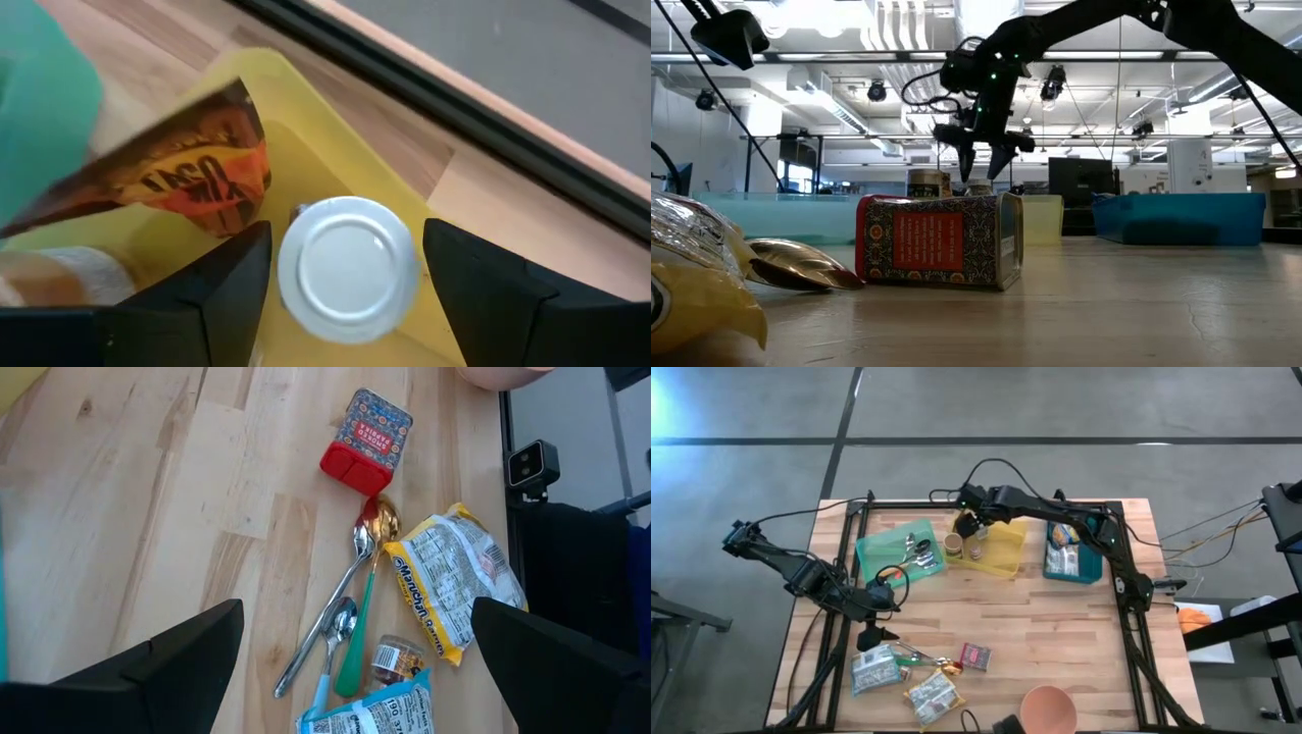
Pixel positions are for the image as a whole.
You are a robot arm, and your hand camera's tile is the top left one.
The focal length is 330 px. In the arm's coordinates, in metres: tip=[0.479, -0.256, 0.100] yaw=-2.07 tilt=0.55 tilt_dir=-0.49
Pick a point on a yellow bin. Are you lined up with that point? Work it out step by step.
Yellow bin: pixel (305, 143)
Where the gripper would land: (356, 237)
Error right in the picture ≈ -0.024 m
Error up in the picture ≈ 0.063 m
Picture right, in the arm's axes = (cos(yaw), sin(yaw)) = (cos(-2.07), sin(-2.07)) = (-0.479, -0.878)
Picture up, in the arm's axes = (-sin(yaw), cos(yaw)) = (0.878, -0.479)
Move = error right × picture right + error up × picture up = -0.024 × (-0.479, -0.878) + 0.063 × (0.878, -0.479) = (0.067, -0.009) m
New position = tip + move = (0.479, -0.256) + (0.067, -0.009) = (0.546, -0.265) m
Distance to move = √(0.067² + (-0.009)²) = 0.068 m
Lined up (within 0.02 m)? 0.068 ≥ 0.02, so no
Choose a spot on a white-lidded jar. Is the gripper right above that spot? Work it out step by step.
White-lidded jar: pixel (348, 267)
Where the gripper would land: (356, 237)
Error right in the picture ≈ -0.003 m
Error up in the picture ≈ -0.009 m
Picture right, in the arm's axes = (cos(yaw), sin(yaw)) = (cos(-2.07), sin(-2.07)) = (-0.479, -0.878)
Picture up, in the arm's axes = (-sin(yaw), cos(yaw)) = (0.878, -0.479)
Move = error right × picture right + error up × picture up = -0.003 × (-0.479, -0.878) + (-0.009) × (0.878, -0.479) = (-0.006, 0.007) m
New position = tip + move = (0.479, -0.256) + (-0.006, 0.007) = (0.473, -0.249) m
Distance to move = √((-0.006)² + 0.007²) = 0.009 m
Lined up (within 0.02 m)? 0.009 < 0.02, so yes
